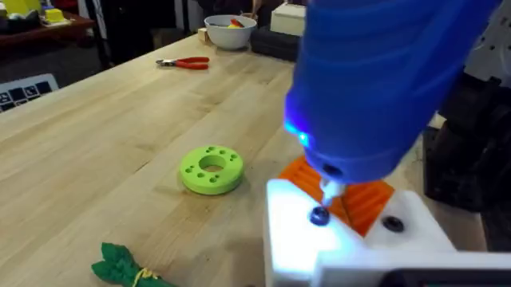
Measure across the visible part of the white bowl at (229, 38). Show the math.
Physical size: about 12.2 cm
Opposite edges: (207, 32), (251, 32)
Size in the image = 251 - 207 = 44 px
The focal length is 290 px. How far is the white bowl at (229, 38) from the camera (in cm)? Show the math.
Distance = focal length * physical size / size in the image = 290 * 12.2 / 44 = 80.4 cm
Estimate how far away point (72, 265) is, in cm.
29.9
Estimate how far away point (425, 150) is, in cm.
48.7
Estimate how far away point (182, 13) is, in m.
2.505
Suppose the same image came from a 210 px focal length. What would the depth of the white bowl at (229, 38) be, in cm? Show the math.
Distance = focal length * physical size / size in the image = 210 * 12.2 / 44 = 58.2 cm
